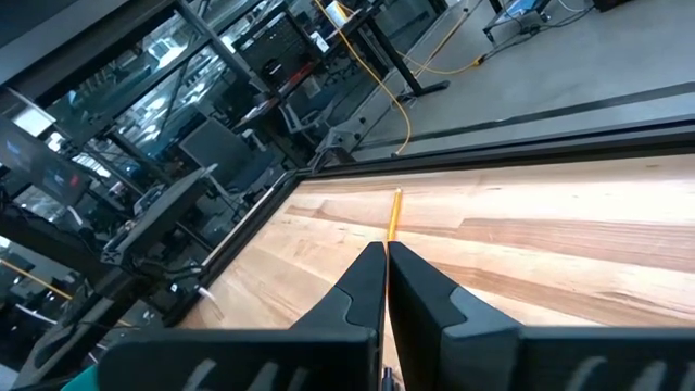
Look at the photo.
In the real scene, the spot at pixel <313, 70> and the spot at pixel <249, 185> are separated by 128 centimetres, point to point.
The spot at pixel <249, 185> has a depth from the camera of 316 centimetres.
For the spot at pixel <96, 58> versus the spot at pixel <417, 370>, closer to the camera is the spot at pixel <417, 370>.
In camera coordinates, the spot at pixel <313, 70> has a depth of 237 centimetres.
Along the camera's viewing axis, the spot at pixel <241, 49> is 211 centimetres out.
